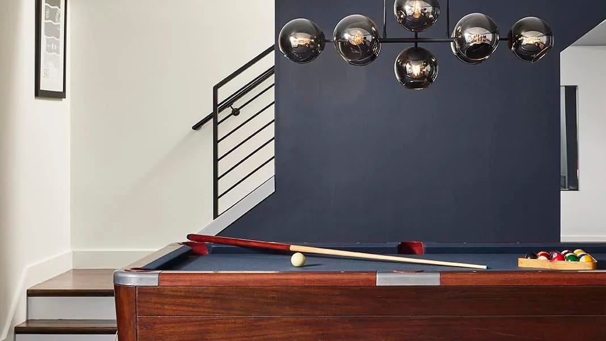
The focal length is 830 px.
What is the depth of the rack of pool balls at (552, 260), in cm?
346.5
